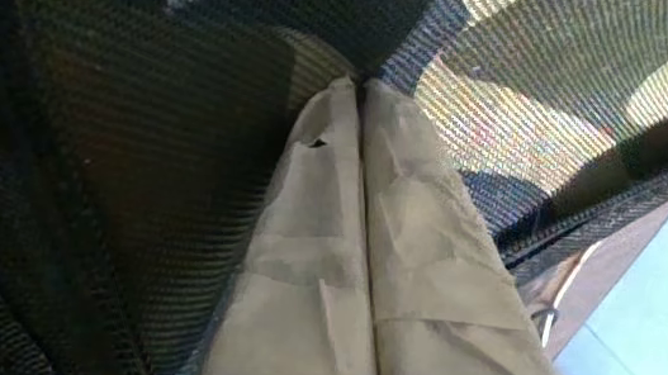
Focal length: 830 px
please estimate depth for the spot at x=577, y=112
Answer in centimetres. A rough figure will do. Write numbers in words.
twenty centimetres
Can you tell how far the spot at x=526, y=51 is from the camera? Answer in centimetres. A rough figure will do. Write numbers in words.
seventeen centimetres
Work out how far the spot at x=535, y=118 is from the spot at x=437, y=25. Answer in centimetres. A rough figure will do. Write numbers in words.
six centimetres
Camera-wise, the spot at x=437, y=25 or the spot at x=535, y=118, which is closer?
the spot at x=437, y=25
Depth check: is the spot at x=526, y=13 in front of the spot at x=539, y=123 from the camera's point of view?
yes
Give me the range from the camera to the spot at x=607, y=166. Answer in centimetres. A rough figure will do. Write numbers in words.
twenty-three centimetres
